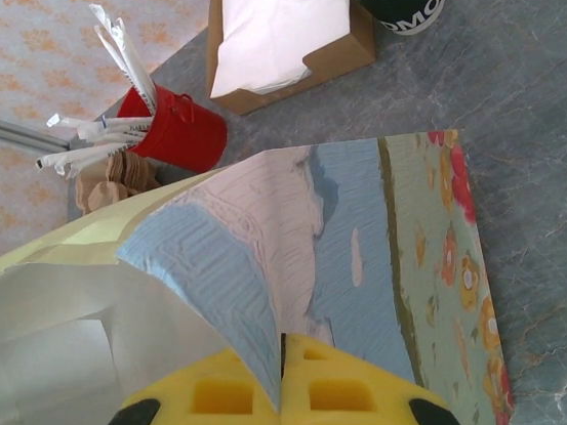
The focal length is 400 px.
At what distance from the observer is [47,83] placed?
0.747m

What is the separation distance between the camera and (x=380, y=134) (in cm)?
40.8

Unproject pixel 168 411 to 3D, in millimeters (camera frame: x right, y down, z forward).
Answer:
(-18, 30, 62)

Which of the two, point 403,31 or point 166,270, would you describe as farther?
point 403,31

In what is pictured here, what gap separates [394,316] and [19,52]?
0.775m

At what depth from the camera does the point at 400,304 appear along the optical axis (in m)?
0.171

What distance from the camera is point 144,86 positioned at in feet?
1.484

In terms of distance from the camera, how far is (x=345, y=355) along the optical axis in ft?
0.260

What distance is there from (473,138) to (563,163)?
7.2cm

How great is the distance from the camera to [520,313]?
307mm

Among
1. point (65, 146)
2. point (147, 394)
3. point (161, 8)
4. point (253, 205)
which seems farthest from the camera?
point (65, 146)

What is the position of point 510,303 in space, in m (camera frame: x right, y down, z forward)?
(0.176, 0.071, 0.312)

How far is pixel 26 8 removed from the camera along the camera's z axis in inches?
23.36

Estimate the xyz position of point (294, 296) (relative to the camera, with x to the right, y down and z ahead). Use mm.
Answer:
(3, 23, 110)

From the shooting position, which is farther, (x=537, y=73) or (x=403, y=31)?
(x=403, y=31)

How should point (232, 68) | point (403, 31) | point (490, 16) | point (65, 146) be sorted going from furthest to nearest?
point (65, 146) > point (232, 68) > point (403, 31) > point (490, 16)

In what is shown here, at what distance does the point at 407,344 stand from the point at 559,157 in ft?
0.764

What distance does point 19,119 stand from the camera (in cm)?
83.4

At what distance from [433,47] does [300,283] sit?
35.9cm

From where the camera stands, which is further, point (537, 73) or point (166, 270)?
point (537, 73)

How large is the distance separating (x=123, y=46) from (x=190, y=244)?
39.8 centimetres

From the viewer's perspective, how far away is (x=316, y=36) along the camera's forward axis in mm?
416

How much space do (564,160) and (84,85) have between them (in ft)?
2.575
